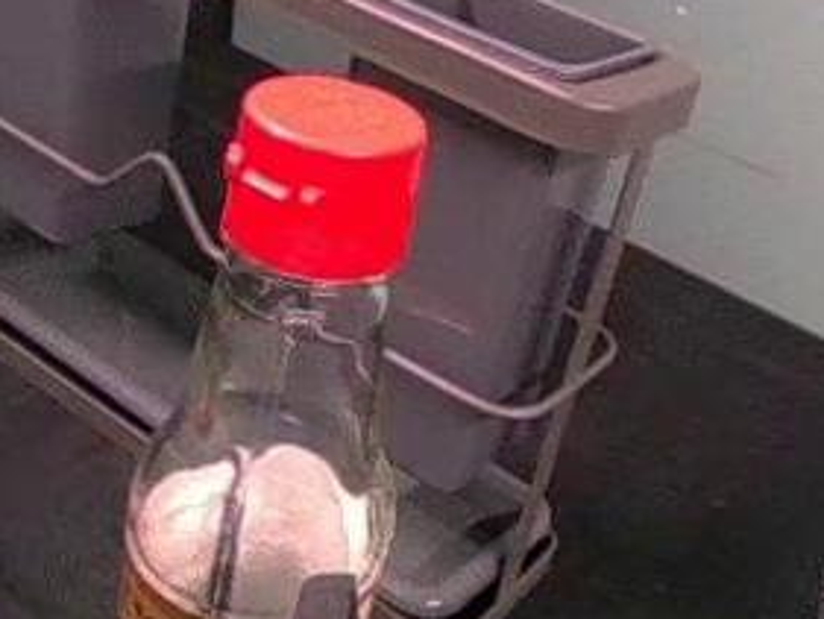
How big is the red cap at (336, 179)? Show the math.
Real span ≈ 2.8 cm
Opposite edges: (228, 160), (416, 194)
Span in the image = √((416 - 228)² + (194 - 160)²) = 191 px
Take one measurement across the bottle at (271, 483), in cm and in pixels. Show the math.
Real span ≈ 4.2 cm
Opposite edges: (139, 466), (390, 499)
Span in the image = √((390 - 139)² + (499 - 466)²) = 253 px
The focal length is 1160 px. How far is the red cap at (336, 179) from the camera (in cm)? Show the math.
Distance = focal length · real span / span in the image = 1160 · 2.8 / 191 = 17.0 cm
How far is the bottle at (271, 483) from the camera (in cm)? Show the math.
Distance = focal length · real span / span in the image = 1160 · 4.2 / 253 = 19.3 cm
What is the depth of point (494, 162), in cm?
26.5
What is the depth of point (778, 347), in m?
0.509
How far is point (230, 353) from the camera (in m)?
0.182
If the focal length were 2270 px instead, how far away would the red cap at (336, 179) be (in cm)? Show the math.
Distance = focal length · real span / span in the image = 2270 · 2.8 / 191 = 33.3 cm
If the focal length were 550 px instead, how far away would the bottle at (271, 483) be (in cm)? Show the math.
Distance = focal length · real span / span in the image = 550 · 4.2 / 253 = 9.1 cm
